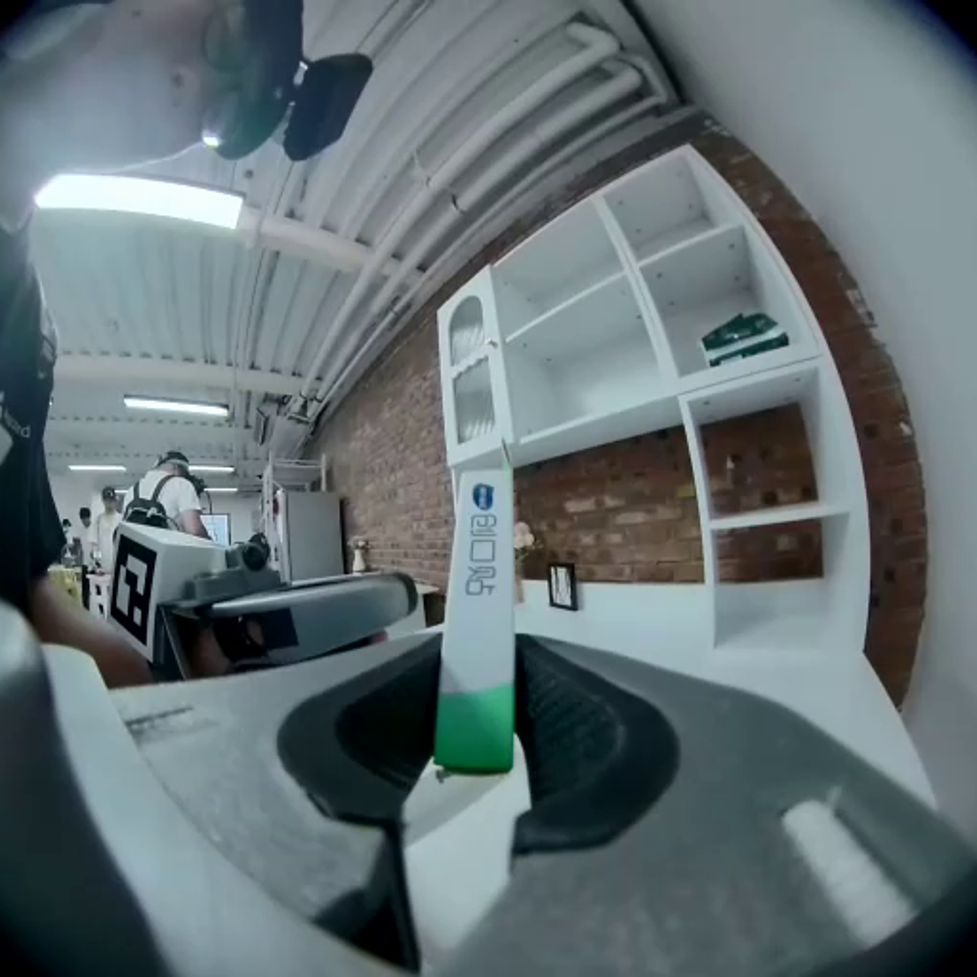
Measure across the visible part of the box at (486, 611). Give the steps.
Actual size ≈ 2.4 cm
Edge pixels: (445, 611), (514, 611)
Apparent size = 514 - 445 = 69 px
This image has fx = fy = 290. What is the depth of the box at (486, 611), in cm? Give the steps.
Distance from the camera = focal length × actual size / apparent size = 290 × 2.4 / 69 = 10.1 cm
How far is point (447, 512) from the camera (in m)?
1.563
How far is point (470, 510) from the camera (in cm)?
11.8
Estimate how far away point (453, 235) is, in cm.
135.2
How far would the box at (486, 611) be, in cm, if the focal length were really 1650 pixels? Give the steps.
Distance from the camera = focal length × actual size / apparent size = 1650 × 2.4 / 69 = 57.4 cm
